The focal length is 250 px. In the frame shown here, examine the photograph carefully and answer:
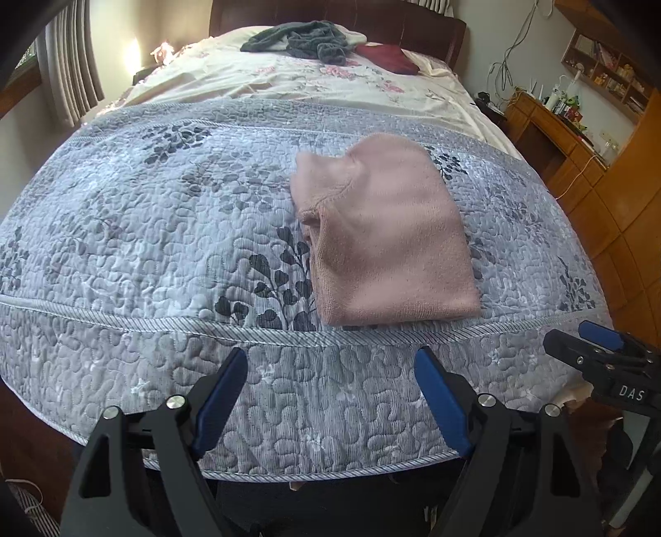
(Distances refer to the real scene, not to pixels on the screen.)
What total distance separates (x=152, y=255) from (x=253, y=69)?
90.5cm

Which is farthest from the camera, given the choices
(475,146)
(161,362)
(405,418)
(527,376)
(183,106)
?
(475,146)

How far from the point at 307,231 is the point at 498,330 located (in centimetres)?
31.1

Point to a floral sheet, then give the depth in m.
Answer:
[330, 83], 0.732 m

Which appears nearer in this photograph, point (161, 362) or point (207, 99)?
point (161, 362)

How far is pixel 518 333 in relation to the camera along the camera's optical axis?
31.3cm

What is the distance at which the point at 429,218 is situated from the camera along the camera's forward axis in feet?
0.976

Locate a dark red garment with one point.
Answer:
(388, 57)

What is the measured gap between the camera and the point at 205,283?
0.858ft

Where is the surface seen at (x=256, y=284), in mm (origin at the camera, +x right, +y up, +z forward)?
(-87, -4, 289)

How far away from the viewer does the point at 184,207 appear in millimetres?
323

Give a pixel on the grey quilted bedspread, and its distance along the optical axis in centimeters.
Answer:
[165,231], 29.4 centimeters

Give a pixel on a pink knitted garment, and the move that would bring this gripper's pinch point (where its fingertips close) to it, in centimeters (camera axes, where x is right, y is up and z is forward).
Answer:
[383,235], offset (6.4, 8.8, 16.2)

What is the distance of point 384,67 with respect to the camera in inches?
37.76

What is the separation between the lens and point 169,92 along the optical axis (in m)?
0.554

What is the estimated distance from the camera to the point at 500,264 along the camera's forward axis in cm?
37.5

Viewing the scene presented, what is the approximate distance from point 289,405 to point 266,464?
0.070 metres

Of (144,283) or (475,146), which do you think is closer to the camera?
(144,283)

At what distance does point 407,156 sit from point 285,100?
47.1 centimetres

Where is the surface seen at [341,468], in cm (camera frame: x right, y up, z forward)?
(1.2, -19.9, 21.5)

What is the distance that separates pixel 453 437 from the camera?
71 mm
